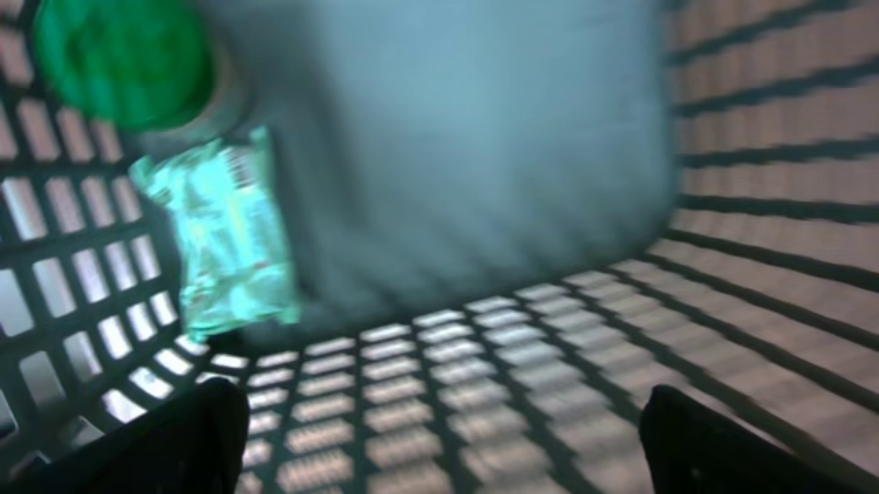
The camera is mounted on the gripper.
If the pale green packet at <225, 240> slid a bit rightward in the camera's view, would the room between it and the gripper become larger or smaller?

smaller

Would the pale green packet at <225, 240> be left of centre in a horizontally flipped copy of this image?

no

